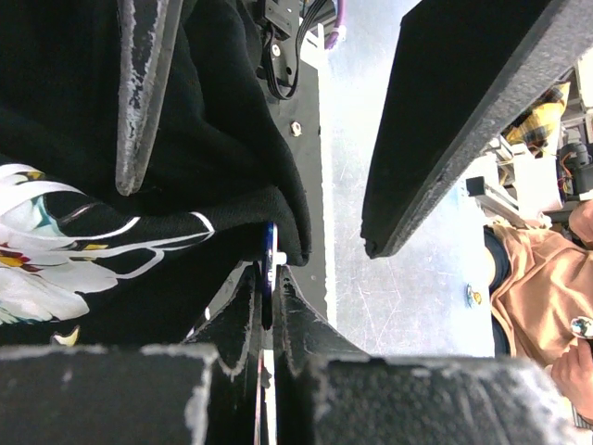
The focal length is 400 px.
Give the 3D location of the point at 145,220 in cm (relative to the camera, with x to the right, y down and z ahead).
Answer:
(-3.8, -0.1, 10.0)

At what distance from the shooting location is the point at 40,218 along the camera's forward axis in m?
0.091

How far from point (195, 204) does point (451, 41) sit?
0.090 metres

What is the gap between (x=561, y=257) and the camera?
2.948 ft

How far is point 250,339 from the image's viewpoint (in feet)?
0.271

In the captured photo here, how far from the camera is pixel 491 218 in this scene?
0.825 metres

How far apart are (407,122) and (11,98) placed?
127mm

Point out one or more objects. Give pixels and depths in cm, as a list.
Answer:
- small blue brooch [270, 248]: 11.7 cm

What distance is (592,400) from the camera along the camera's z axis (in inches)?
30.34

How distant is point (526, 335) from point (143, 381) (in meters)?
1.018

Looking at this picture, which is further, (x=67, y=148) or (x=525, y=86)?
(x=67, y=148)

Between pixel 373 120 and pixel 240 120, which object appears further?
pixel 373 120

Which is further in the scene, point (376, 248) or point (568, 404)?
point (568, 404)

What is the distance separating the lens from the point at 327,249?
317 mm

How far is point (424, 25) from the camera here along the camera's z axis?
11.1cm

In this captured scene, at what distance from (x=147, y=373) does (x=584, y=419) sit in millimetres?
1017

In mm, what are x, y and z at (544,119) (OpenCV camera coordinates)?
(716, -299, 1195)

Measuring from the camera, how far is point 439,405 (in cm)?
3.1
